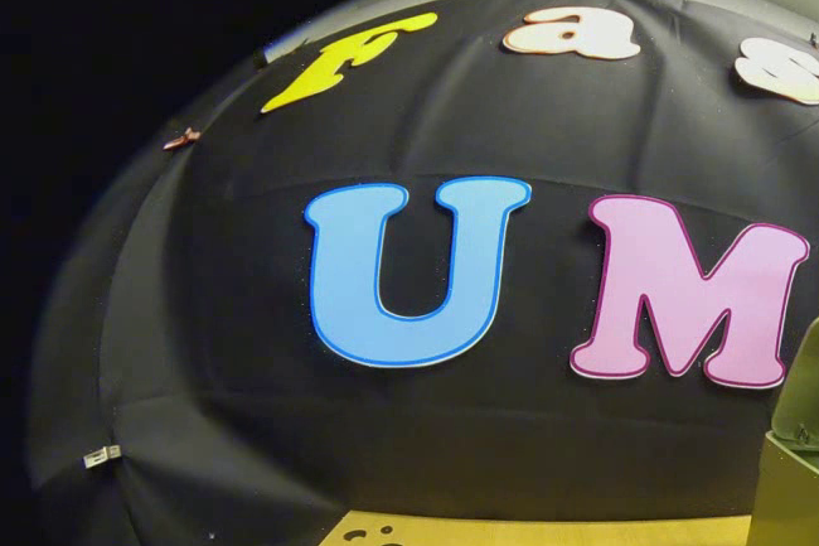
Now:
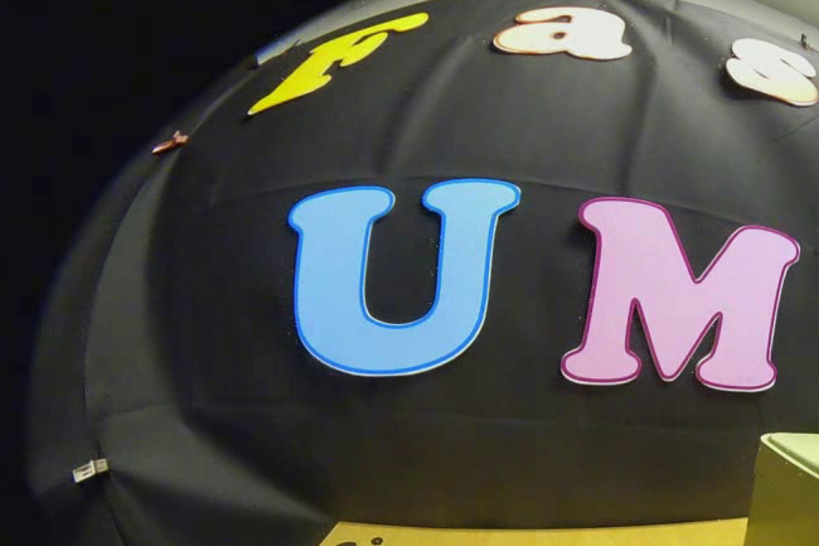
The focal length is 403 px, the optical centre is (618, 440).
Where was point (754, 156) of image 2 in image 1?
[763, 155]
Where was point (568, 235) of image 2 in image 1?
[578, 231]
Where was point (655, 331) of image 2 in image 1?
[664, 326]
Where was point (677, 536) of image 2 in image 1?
[681, 531]
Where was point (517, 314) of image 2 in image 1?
[526, 309]
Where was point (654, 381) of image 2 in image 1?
[662, 376]
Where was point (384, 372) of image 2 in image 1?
[397, 364]
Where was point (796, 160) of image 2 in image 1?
[807, 159]
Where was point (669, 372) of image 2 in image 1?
[677, 367]
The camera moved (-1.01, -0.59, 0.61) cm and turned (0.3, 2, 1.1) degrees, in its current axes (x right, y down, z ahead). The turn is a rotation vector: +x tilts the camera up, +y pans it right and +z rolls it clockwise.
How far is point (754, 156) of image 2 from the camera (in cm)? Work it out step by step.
Same point in image 1: (763, 155)
Lens distortion: too large to triangulate
Depth ≈ 48.7 cm
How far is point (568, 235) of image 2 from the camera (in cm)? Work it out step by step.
Same point in image 1: (578, 231)
Lens distortion: too large to triangulate
Depth ≈ 46.9 cm
